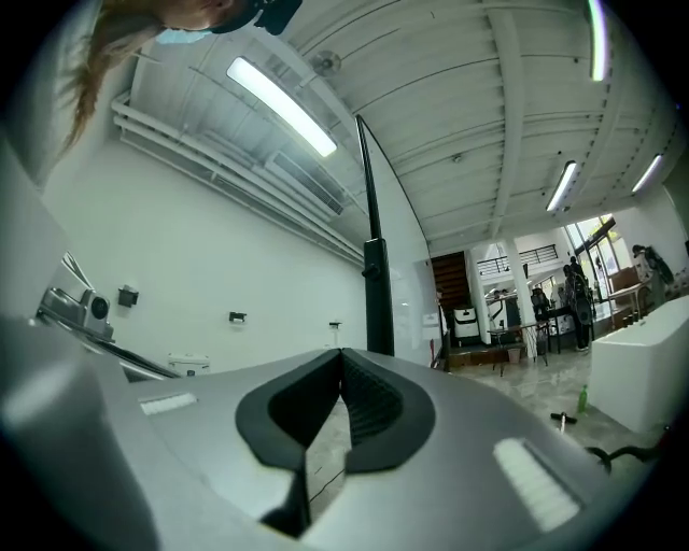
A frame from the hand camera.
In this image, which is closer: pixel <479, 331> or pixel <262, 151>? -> pixel <262, 151>
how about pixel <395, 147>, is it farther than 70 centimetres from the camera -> yes
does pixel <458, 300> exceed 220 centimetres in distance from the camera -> yes
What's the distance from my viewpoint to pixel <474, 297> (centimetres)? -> approximately 344 centimetres
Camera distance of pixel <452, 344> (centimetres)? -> approximately 336 centimetres
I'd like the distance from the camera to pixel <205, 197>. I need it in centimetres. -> approximately 144 centimetres
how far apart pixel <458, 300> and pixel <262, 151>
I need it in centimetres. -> approximately 564 centimetres
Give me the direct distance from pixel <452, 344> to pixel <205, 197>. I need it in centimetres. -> approximately 547 centimetres
